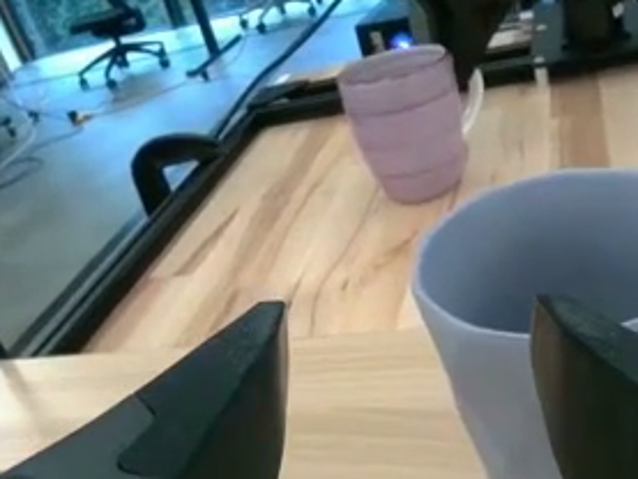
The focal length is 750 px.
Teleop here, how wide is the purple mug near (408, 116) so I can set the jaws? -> 10 cm
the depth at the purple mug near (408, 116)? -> 54 cm
